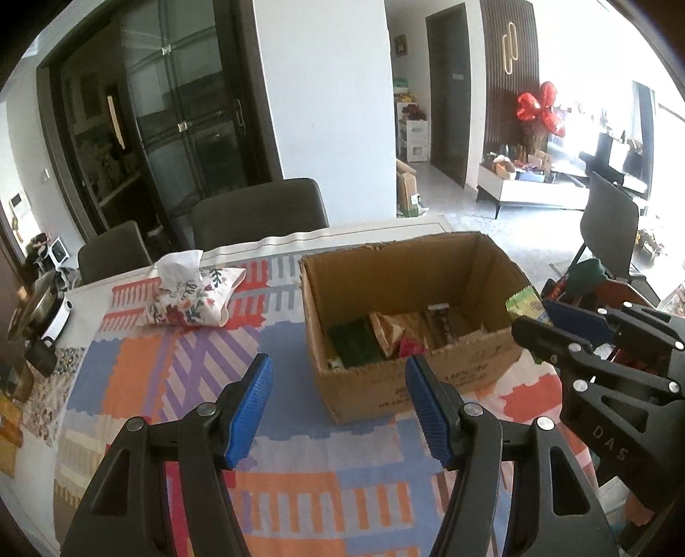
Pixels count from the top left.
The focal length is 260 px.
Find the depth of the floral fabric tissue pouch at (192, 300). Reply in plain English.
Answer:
That's 40.3 centimetres.
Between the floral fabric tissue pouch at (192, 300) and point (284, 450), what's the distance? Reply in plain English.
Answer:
approx 28.7 centimetres
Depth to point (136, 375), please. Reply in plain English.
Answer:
Maybe 35.7 centimetres.
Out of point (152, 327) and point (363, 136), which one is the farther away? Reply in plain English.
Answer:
Point (363, 136) is further.
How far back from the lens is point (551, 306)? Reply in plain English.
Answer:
I'd estimate 12.5 centimetres.
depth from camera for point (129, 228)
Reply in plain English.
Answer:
65.2 centimetres, roughly.
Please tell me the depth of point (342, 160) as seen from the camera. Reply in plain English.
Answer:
It's roughly 120.8 centimetres from the lens.
